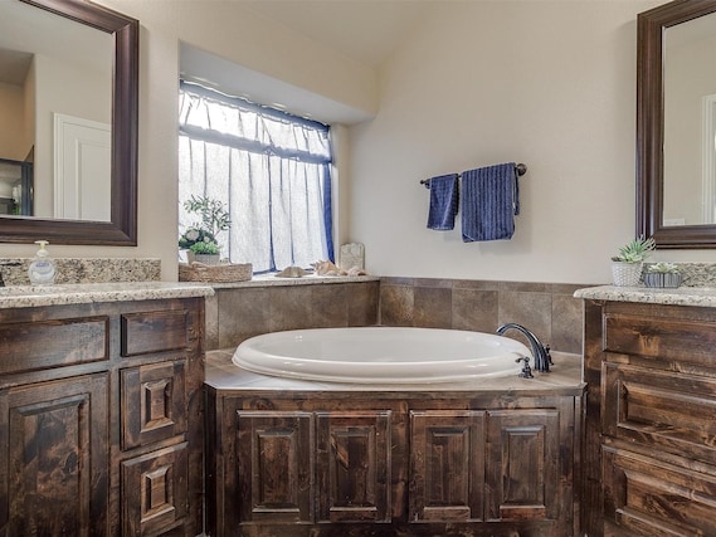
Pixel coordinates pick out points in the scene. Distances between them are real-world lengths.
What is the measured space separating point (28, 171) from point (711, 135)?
2827mm

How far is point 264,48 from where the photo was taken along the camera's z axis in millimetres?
2490

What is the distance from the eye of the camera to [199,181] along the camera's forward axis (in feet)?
8.62

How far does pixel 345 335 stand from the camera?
8.43 feet

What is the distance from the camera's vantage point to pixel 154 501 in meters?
1.54

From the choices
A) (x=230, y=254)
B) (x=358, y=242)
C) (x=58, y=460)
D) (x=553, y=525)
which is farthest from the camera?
(x=358, y=242)

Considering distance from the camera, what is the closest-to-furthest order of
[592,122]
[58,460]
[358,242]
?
[58,460] < [592,122] < [358,242]

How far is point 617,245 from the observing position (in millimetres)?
2076

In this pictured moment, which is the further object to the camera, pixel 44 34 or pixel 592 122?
pixel 592 122

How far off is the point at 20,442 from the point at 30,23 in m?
1.61

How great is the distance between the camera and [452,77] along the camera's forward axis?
108 inches

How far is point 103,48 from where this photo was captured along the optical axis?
196cm

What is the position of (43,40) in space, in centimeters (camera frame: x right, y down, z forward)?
(-128, -93, 183)

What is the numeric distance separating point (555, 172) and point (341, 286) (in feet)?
4.77

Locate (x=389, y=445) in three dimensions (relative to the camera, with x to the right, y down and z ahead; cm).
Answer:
(11, 64, 156)

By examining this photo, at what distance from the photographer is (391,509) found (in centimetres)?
157

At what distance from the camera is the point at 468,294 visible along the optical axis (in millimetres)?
2646

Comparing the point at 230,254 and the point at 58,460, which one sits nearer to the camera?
the point at 58,460

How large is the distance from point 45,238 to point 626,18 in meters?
2.76

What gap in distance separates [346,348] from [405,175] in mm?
1258

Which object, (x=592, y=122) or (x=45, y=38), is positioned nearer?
(x=45, y=38)

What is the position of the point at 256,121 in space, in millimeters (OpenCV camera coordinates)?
(-666, -967, 2894)

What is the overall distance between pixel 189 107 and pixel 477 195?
1.75 metres
